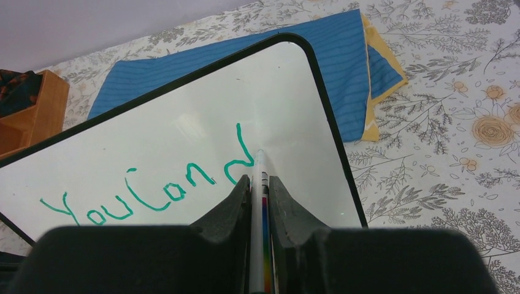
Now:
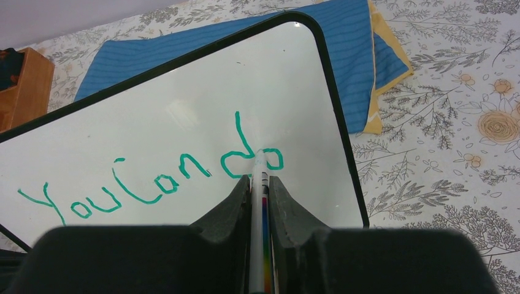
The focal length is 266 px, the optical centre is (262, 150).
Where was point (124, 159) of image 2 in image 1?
[135, 169]
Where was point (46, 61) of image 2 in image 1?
[62, 82]
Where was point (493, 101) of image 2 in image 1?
[486, 106]
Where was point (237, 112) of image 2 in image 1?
[238, 124]
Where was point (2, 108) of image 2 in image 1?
[21, 126]
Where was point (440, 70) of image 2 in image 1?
[434, 78]
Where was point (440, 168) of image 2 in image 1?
[437, 172]
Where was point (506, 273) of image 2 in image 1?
[505, 274]
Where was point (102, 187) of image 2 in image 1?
[116, 196]
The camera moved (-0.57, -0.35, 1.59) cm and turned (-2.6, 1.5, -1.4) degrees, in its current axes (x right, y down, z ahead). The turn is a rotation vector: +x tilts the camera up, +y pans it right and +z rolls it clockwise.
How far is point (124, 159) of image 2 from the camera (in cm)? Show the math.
Match in image 1: (135, 169)
Lens distortion: small
Corrected for the turn = (135, 169) rotated by (2.6, -1.5, 1.4) degrees = (126, 154)
Disparity in y = 154 - 159 = -5 px, too small to triangulate
Estimated depth ≈ 19.8 cm
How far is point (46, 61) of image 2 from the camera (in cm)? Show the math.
Match in image 1: (62, 82)
Lens distortion: small
Corrected for the turn = (62, 82) rotated by (2.6, -1.5, 1.4) degrees = (50, 62)
Disparity in x = 50 - 46 = 4 px, too small to triangulate
Estimated depth ≈ 49.4 cm
